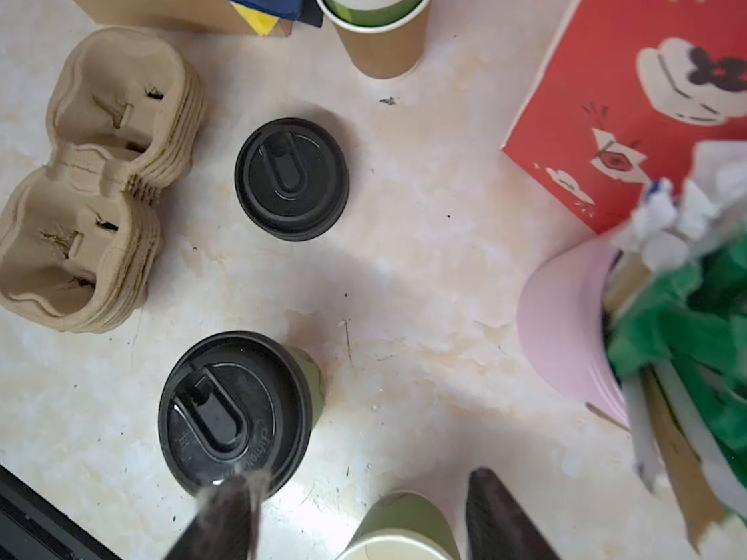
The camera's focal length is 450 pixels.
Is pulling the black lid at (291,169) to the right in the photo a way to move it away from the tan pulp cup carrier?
Yes.
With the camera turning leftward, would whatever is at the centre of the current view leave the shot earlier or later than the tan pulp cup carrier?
Earlier.
